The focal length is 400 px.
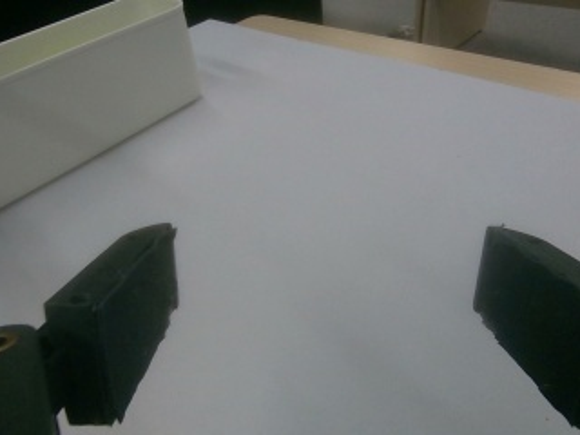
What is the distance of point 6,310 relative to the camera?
0.837 feet

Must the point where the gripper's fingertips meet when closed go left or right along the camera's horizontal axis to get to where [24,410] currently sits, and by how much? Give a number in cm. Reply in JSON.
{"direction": "left", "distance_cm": 4.0}

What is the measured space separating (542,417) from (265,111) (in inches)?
12.80

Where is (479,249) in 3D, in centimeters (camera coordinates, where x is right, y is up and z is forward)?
(11.7, -2.0, 24.3)

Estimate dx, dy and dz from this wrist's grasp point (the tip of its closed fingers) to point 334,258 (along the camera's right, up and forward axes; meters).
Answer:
(0.020, -0.020, 0.141)

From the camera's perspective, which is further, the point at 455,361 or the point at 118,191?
the point at 118,191

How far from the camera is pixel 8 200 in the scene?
331 mm

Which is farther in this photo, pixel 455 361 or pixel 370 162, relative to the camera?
pixel 370 162

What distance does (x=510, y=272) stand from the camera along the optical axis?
85 millimetres

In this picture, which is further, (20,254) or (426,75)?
(426,75)

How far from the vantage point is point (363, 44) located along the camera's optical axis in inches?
21.28

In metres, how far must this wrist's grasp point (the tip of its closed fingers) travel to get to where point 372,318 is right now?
0.12

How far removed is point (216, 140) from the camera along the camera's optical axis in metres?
0.37

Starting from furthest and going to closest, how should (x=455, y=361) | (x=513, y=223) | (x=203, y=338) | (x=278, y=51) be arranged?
(x=278, y=51)
(x=513, y=223)
(x=203, y=338)
(x=455, y=361)

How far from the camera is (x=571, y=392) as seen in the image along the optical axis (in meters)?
0.07

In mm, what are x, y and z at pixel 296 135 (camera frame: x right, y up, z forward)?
(6, 75, 358)

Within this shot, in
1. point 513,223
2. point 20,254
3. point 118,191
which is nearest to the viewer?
point 513,223

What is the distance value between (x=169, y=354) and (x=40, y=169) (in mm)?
224

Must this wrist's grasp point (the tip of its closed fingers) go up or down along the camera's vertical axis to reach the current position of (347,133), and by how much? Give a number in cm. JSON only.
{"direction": "up", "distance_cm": 8.1}

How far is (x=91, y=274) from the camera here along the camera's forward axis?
0.07m

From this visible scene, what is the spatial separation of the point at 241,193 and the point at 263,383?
0.500 ft

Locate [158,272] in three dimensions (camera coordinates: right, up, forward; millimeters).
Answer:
(-28, -12, 84)

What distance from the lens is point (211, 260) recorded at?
264 millimetres

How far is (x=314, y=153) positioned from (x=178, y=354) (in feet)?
0.64

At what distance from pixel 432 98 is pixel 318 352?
0.903 feet

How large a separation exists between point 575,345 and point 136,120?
39.2 centimetres

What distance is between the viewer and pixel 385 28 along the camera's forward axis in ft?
7.25
